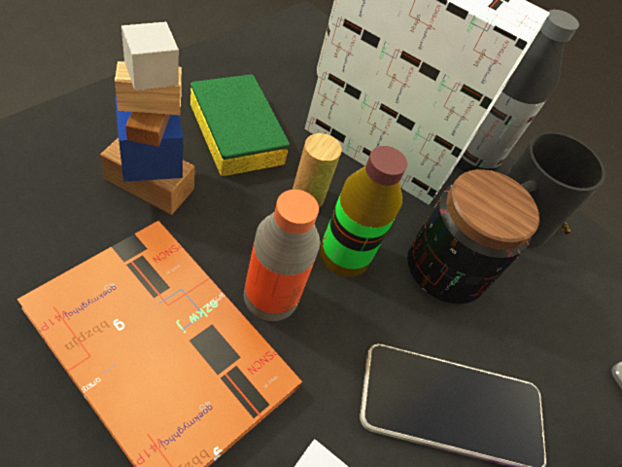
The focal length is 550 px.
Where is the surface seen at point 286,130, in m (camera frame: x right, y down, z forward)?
(-0.028, -0.115, 0.615)

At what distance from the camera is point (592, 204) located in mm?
1680

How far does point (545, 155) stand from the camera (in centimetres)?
57.6

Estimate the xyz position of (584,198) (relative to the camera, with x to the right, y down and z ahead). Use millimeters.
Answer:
(257, -32, 526)

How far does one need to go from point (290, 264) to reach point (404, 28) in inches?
9.21

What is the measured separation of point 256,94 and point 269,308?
0.25m

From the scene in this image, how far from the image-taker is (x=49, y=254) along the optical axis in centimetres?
46.9

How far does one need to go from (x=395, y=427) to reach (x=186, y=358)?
174 mm

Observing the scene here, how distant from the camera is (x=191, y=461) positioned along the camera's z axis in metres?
0.38

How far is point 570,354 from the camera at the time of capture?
1.707 feet

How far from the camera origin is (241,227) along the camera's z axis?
0.53 meters

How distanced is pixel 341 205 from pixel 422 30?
165 mm

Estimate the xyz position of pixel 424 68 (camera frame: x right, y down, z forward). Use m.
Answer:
(0.100, -0.147, 0.492)

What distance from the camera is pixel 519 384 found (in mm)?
481

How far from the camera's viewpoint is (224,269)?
49.7cm

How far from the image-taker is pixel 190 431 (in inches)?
15.53

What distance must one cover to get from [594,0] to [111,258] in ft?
8.70

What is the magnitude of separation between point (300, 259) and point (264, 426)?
0.444 ft
